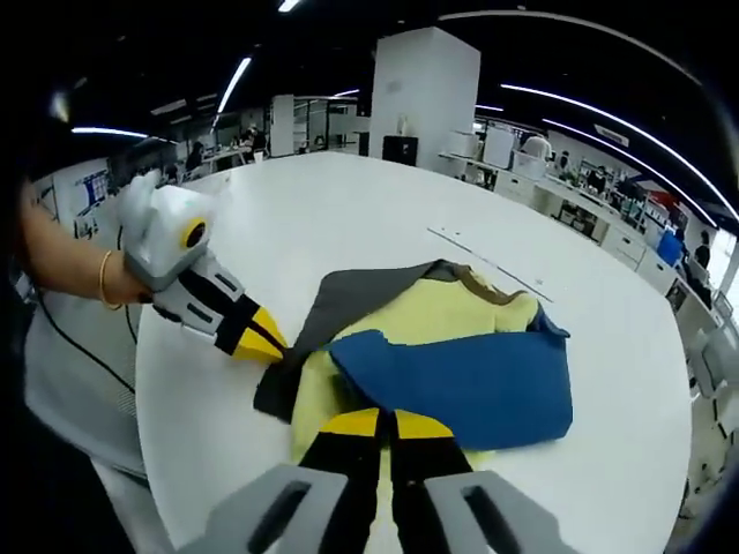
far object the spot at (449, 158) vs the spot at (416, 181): The spot at (449, 158).
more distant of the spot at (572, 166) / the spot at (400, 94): The spot at (572, 166).
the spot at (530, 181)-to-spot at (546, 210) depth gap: 0.55 m.
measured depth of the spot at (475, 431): 0.16 m.
